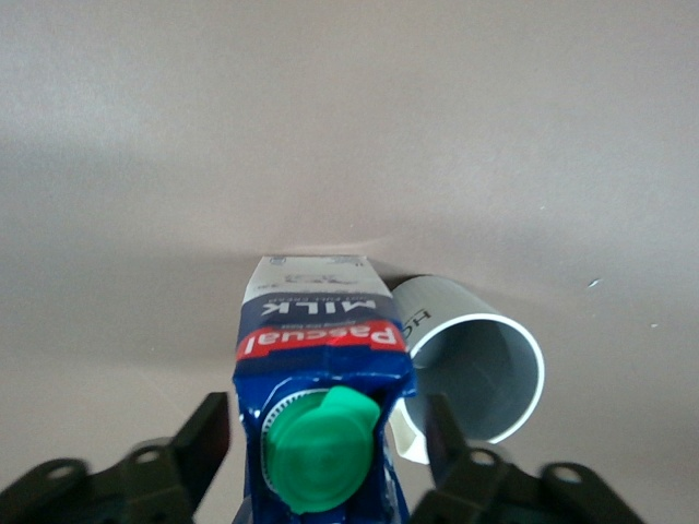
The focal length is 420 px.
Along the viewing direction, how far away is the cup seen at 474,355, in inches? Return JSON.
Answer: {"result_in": 11.6}
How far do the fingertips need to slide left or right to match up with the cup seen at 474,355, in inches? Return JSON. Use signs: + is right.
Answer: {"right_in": 3.7}
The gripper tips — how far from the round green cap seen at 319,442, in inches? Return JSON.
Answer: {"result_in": 1.7}
